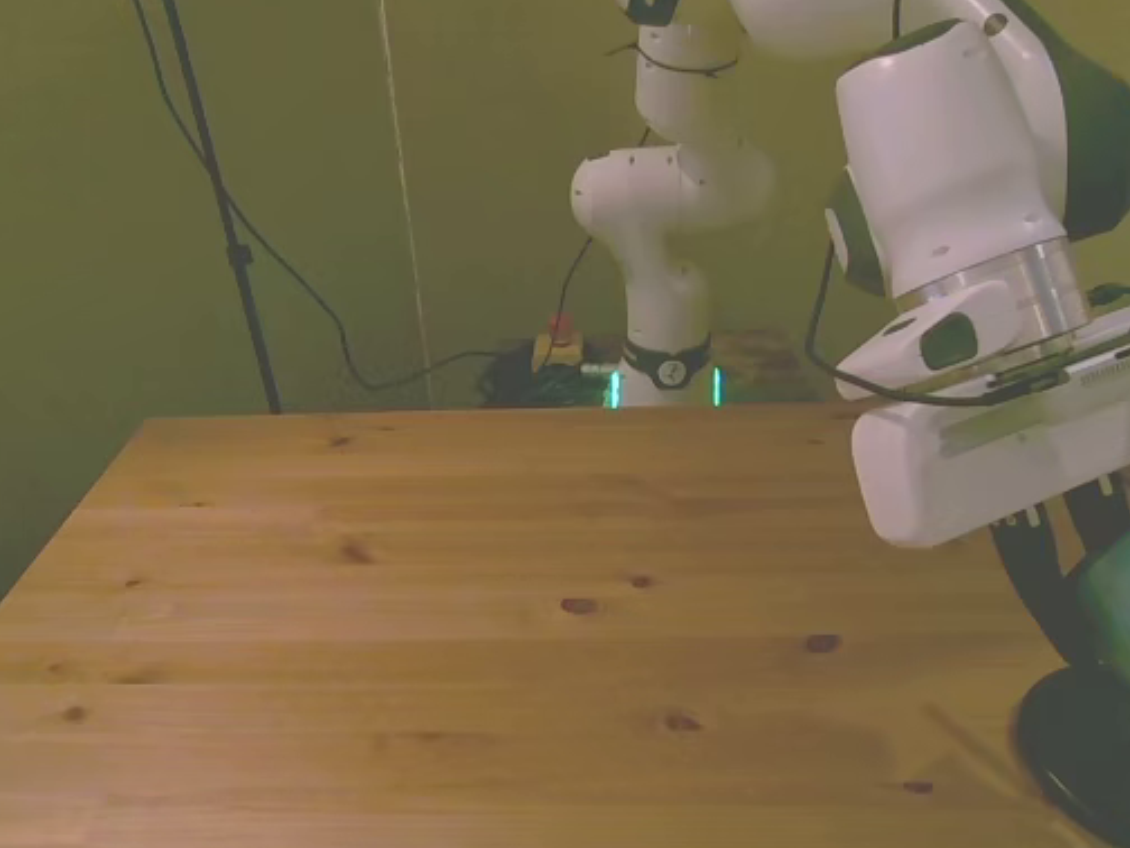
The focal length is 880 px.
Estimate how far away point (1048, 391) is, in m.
0.455
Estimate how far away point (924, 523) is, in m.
0.430
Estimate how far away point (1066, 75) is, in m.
0.510
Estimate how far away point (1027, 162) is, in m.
0.432
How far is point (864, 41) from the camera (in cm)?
63.0
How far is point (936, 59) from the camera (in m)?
0.432
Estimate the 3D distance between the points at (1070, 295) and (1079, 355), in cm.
3.7
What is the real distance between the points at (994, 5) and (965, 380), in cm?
29.0
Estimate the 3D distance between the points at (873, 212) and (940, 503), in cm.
16.1
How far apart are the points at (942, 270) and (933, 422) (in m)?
0.077
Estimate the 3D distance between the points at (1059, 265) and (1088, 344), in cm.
5.6
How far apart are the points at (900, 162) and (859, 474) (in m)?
0.159
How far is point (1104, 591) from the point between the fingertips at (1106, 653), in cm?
3.4
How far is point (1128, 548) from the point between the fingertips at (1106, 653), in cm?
5.7
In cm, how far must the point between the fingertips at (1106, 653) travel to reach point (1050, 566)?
6.4
